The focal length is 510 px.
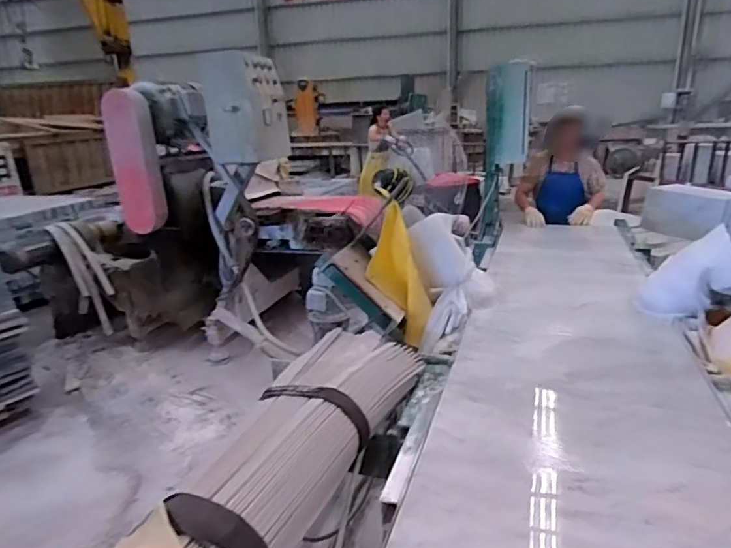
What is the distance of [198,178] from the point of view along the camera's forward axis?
9.130 feet

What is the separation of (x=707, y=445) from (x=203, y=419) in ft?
6.66

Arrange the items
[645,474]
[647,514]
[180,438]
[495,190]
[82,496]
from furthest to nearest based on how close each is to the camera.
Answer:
[495,190]
[180,438]
[82,496]
[645,474]
[647,514]

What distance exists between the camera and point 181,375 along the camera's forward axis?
2.76 m

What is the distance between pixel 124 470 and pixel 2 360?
68.0 cm

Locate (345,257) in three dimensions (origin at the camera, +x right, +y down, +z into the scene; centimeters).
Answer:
(-6.2, -5.4, 166.4)

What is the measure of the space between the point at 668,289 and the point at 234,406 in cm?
195.3

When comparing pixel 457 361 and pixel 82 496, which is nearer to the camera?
pixel 457 361

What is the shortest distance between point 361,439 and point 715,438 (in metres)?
0.76

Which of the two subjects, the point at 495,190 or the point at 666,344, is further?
the point at 495,190

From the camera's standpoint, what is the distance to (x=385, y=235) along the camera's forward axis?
5.445 feet

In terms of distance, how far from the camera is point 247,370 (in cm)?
272.3

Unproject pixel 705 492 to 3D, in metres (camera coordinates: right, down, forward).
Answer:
(0.584, 0.376, 0.833)

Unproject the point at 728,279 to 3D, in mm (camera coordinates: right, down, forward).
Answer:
(1014, 16, 1351)

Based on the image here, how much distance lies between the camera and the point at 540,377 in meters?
1.25

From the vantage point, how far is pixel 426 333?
1649 mm

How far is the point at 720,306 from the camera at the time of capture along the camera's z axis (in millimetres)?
1540

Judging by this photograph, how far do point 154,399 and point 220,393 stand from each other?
1.007 feet

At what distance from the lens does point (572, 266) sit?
237.6 cm

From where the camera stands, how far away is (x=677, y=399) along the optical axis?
112.6 centimetres

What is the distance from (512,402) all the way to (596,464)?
0.840ft

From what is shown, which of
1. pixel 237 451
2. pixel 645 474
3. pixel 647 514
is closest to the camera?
pixel 647 514

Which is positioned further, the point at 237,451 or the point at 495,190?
the point at 495,190
